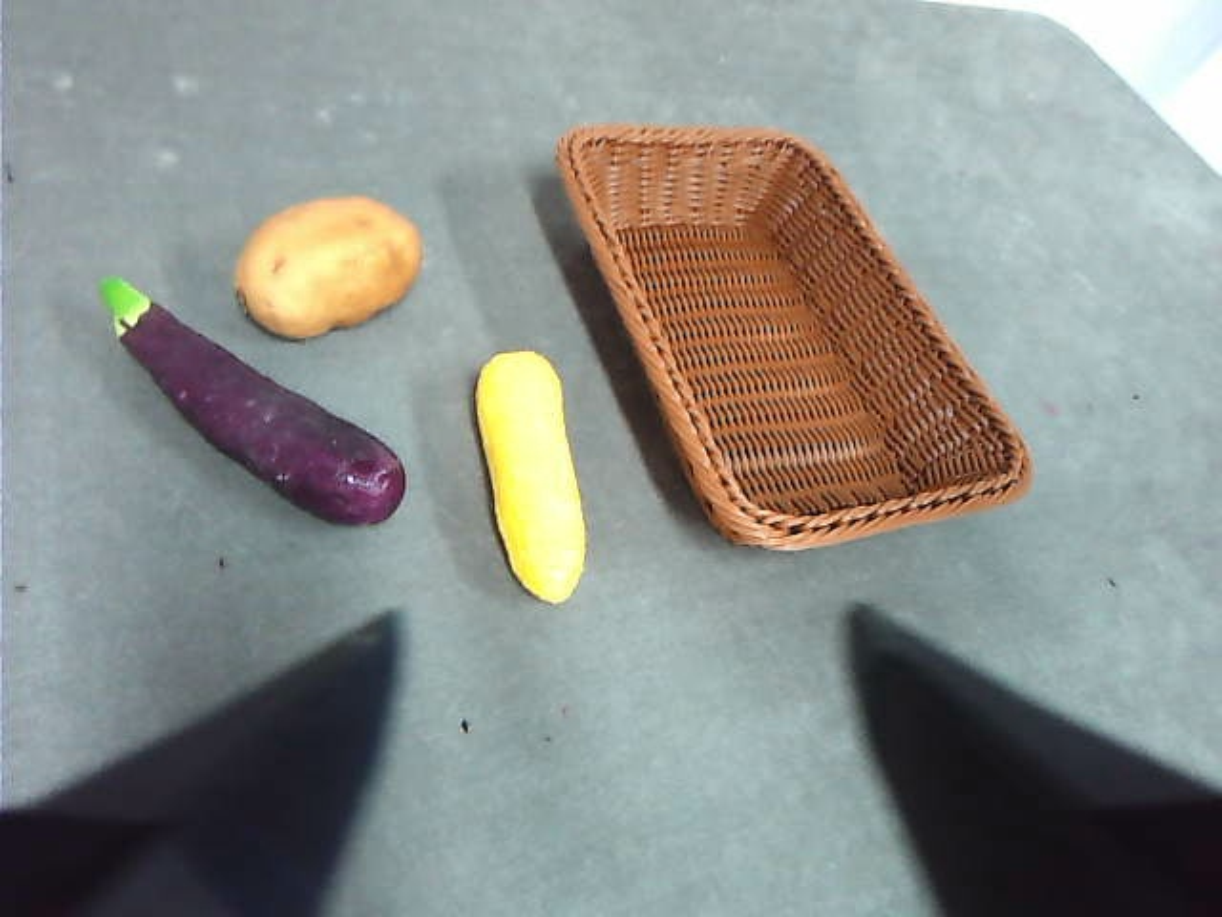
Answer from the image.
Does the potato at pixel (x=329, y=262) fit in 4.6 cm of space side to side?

No.

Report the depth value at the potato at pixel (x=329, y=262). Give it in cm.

41.7 cm.

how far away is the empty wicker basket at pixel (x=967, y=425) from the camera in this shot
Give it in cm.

47.5 cm.

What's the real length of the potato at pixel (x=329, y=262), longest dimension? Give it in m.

0.094 m.

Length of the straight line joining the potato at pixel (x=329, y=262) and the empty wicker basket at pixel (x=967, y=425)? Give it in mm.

342 mm.

